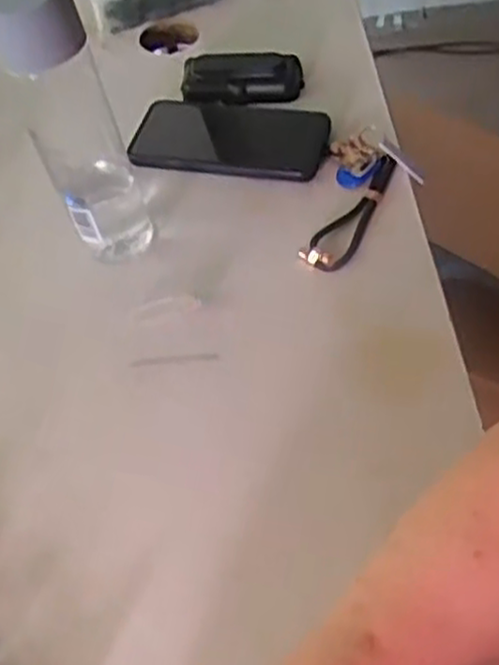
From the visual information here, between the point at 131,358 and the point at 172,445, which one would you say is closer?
the point at 172,445

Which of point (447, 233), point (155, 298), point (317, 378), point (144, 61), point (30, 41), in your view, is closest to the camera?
point (30, 41)

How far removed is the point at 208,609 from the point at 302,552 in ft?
0.207

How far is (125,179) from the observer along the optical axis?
0.587 m

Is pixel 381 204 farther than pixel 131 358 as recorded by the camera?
Yes

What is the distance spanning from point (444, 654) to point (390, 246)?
1.081 ft

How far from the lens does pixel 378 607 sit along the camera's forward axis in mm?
328

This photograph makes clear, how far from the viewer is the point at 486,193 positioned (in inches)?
46.29

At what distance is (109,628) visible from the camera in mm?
415

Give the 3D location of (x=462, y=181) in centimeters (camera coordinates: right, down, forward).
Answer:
(34.4, -24.2, 117.2)

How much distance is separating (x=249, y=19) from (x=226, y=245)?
1.158ft

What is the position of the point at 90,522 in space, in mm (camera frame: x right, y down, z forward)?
(-96, 117, 454)

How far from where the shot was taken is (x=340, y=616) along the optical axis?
1.088 feet

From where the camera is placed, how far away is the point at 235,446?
0.479 meters

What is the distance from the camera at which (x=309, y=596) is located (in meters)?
0.414

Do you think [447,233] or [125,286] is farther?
[447,233]

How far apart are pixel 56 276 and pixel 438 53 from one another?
2.073 m

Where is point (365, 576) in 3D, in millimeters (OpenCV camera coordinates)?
(56, 119, 346)

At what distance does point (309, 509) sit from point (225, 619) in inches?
3.27

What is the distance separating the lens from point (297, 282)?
562mm

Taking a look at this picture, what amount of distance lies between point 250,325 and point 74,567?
0.206 m

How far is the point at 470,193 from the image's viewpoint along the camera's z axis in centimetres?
117.0

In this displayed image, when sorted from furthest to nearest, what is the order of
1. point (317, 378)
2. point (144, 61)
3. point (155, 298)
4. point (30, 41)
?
point (144, 61)
point (155, 298)
point (317, 378)
point (30, 41)
